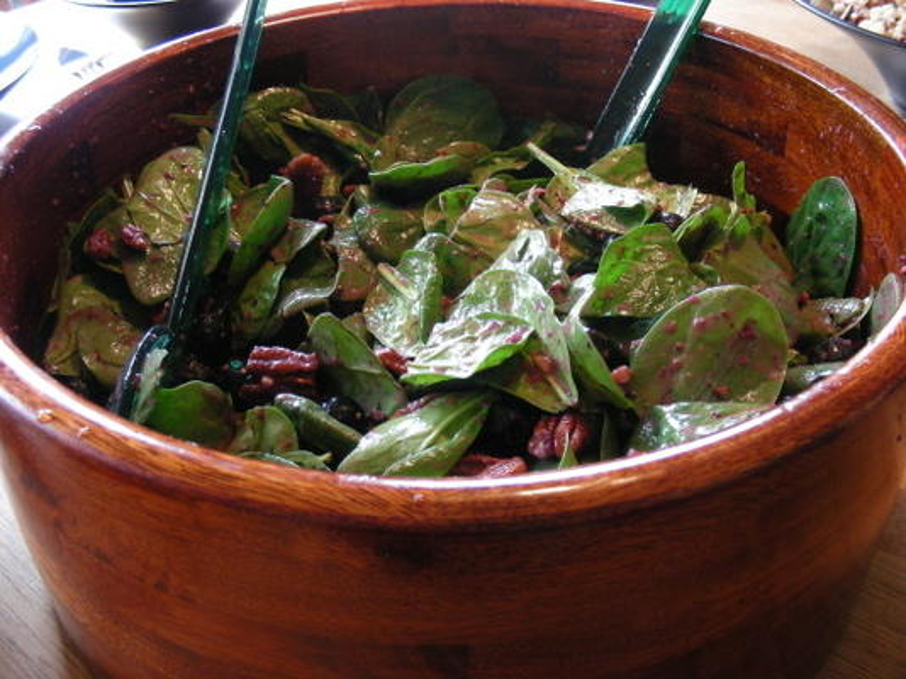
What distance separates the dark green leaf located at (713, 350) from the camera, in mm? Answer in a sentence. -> The dark green leaf located at (713, 350) sits 507 millimetres from the camera.
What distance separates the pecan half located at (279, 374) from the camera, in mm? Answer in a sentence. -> The pecan half located at (279, 374) sits 540 millimetres from the camera.
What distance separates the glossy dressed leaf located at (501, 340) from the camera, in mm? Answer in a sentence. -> The glossy dressed leaf located at (501, 340) sits 504 millimetres from the camera.
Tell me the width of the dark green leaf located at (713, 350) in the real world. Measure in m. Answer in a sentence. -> The dark green leaf located at (713, 350) is approximately 0.038 metres in width.
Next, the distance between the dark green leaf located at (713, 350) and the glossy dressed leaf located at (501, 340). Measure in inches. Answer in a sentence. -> The segment joining the dark green leaf located at (713, 350) and the glossy dressed leaf located at (501, 340) has a length of 2.9 inches.
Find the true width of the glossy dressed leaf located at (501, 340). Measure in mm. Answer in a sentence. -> The true width of the glossy dressed leaf located at (501, 340) is 47 millimetres.
